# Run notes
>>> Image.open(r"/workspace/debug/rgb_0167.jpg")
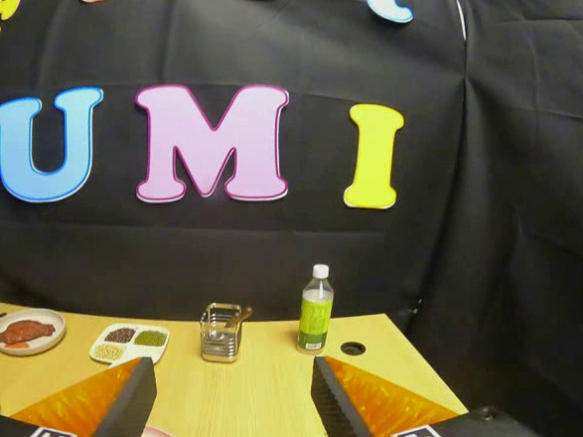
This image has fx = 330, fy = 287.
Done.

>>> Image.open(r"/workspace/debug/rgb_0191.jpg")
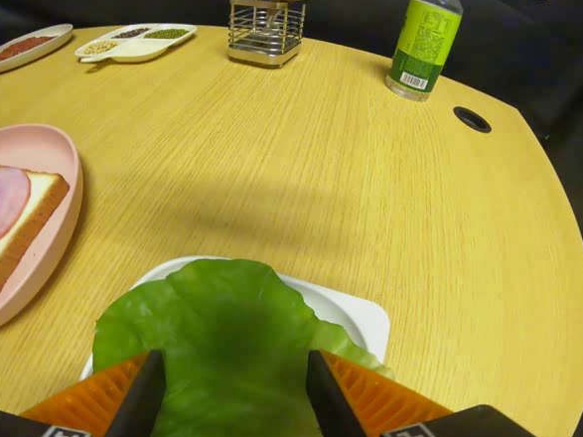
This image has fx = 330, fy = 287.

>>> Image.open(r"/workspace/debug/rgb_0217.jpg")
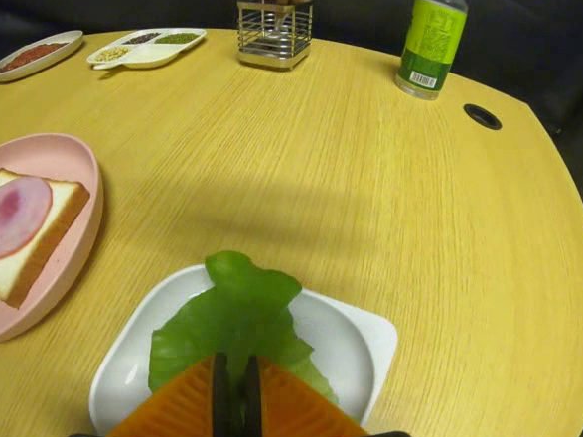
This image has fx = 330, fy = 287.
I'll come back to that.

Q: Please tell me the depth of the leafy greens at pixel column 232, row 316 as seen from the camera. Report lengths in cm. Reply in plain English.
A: 16.2 cm from the camera.
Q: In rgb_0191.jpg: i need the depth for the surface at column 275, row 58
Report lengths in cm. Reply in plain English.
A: Roughly 35.2 cm.
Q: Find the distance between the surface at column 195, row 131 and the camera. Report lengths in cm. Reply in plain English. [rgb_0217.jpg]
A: Somewhere near 28.4 cm.
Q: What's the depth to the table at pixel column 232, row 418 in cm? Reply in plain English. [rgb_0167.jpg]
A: It's roughly 42.6 cm from the lens.
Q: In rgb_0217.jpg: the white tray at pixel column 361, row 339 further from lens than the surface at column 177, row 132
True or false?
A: False.
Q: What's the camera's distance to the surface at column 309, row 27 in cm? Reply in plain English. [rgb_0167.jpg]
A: I'd say 76.4 cm.
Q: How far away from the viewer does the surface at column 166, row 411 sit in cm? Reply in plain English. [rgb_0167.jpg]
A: 41.9 cm from the camera.
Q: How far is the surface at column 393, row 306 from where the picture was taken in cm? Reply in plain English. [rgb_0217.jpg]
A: It's 19.4 cm away.
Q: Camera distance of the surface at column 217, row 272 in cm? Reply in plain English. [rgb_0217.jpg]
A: It's roughly 18.0 cm from the lens.
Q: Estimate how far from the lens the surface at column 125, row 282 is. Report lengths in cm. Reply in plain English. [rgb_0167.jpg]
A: Somewhere near 76.1 cm.
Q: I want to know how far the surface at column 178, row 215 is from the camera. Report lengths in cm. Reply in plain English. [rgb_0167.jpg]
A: 76.3 cm or so.
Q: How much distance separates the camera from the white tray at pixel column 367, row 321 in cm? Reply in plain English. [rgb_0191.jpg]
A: Maybe 16.4 cm.
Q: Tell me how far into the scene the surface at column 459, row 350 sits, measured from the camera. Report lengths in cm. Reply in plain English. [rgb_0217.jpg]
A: 17.8 cm or so.
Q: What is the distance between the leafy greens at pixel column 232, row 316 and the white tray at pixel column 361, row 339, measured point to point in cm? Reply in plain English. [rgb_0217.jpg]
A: Estimated: 7.5 cm.
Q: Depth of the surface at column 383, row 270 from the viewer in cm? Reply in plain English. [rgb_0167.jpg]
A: The depth is 95.4 cm.
